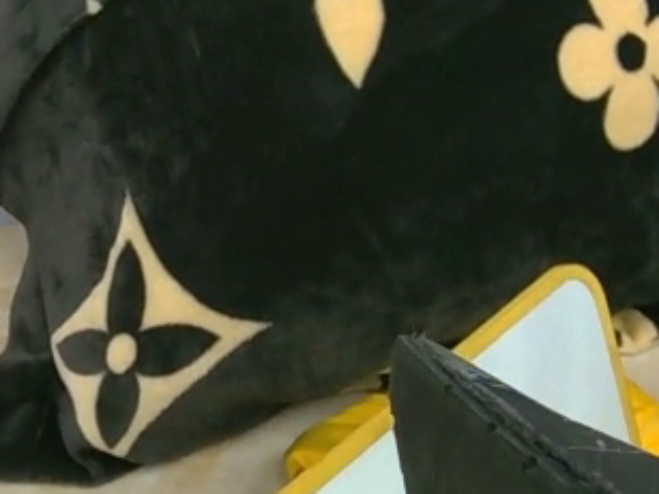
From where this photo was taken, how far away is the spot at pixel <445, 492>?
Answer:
13.0 cm
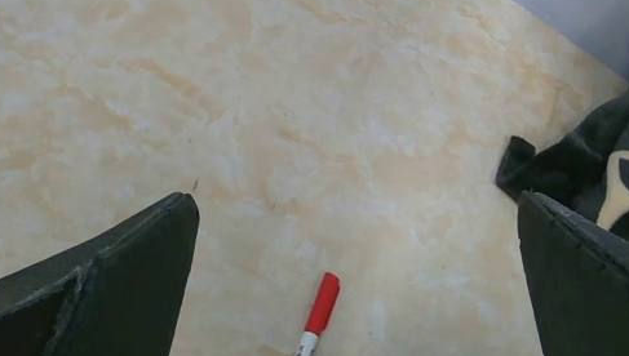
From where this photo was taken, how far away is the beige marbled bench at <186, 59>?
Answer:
42.9 cm
